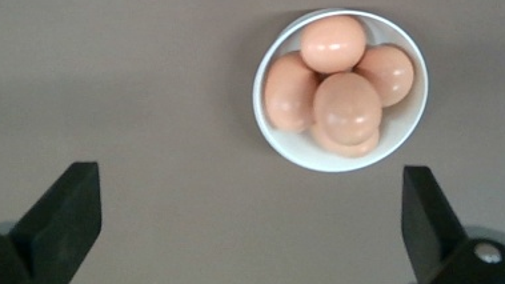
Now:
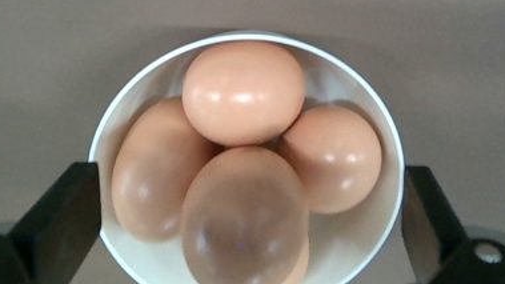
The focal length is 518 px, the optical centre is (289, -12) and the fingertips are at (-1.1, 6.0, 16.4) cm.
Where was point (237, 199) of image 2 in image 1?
[344, 97]
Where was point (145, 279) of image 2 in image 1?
[290, 153]
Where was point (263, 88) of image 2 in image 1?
[344, 41]
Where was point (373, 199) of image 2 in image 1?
[411, 94]
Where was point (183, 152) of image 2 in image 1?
[304, 81]
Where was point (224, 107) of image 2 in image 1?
[326, 53]
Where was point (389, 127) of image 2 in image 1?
[416, 53]
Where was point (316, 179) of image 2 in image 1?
[379, 86]
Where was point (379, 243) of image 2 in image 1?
[417, 117]
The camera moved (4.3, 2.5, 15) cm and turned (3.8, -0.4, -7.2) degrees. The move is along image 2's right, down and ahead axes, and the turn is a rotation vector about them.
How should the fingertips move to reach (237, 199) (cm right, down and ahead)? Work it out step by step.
Same point in image 1: (344, 97)
Lens distortion: small
Without the rotation = (344, 97) rotated by (-3.8, 0.4, 7.2) degrees = (332, 140)
Parallax in x = 332 − 237 = 95 px
Pixels from centre = 332 − 289 = 43 px
Depth = (focal length × move right − pixels from centre × move ahead) / parallax = (518 × 4.3 − 43 × 15) / 95 = (2227.4 − 645) / 95 = 1582.4 / 95 = 16.7 cm
Right of the camera = (x − centre x) × depth / focal length = (237 − 289) × 16.7 / 518 = -1.7 cm
Down from the camera = (y − centre y) × depth / focal length = (199 − (-12)) × 16.7 / 518 = 6.8 cm
From the fingertips = (right, down, depth) − fingertips = (-1.7, 6.8, 16.7) − (-1.1, 6.0, 16.4) = (-0.6, 0.8, 0.3) cm
If I closed now, would that point be between the fingertips? yes
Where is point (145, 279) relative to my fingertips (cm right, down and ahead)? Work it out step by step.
Same point in image 1: (290, 153)
Lens distortion: small
Without the rotation = (290, 153) rotated by (-3.8, 0.4, 7.2) degrees = (270, 191)
Parallax in x = 270 − 145 = 125 px
Pixels from centre = 270 − 289 = -19 px
Depth = (focal length × move right − pixels from centre × move ahead) / parallax = (518 × 4.3 − (-19) × 15) / 125 = (2227.4 − (-285)) / 125 = 2512.4 / 125 = 20.1 cm
Right of the camera ≈ -5.7 cm
Down from the camera ≈ 11.4 cm
From the fingertips = (right, down, depth) − fingertips = (-5.7, 11.4, 20.1) − (-1.1, 6.0, 16.4) = (-4.6, 5.4, 3.7) cm
If I closed now, would that point be between the fingertips? no
